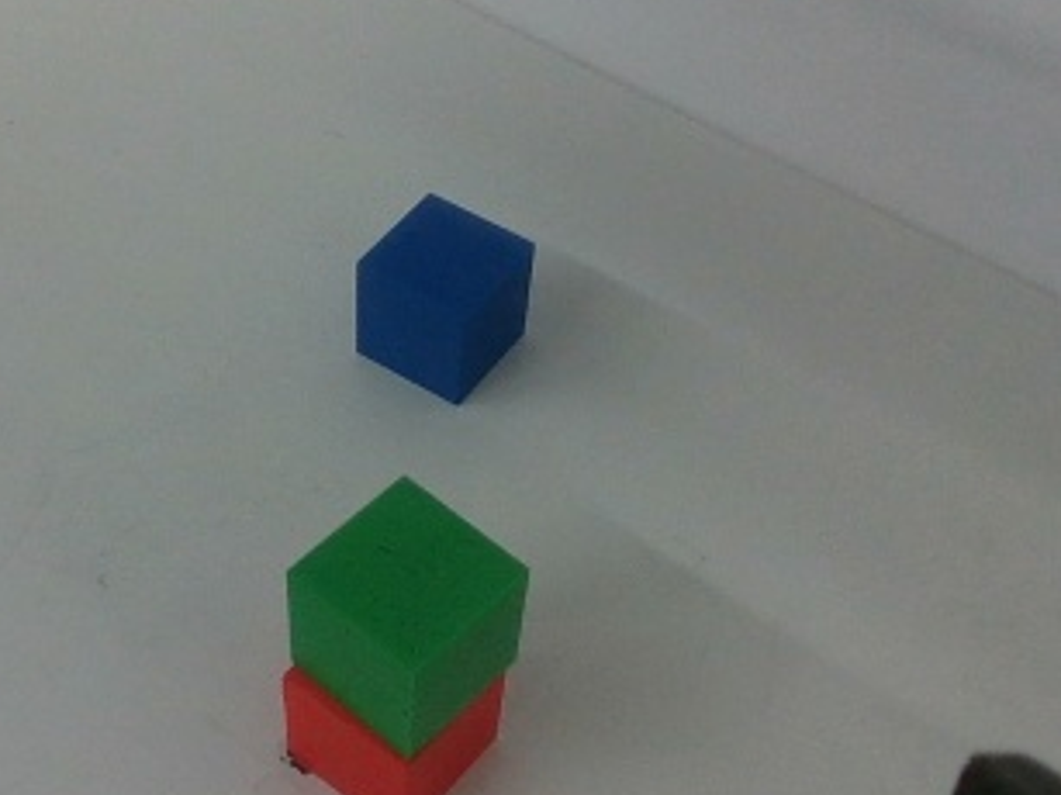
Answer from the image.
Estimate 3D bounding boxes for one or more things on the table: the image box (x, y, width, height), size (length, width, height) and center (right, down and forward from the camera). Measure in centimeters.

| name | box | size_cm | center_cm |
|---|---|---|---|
| blue cube | [356, 194, 176, 210] | [5.5, 5.1, 5.1] | [-3.3, -3.1, 60.2] |

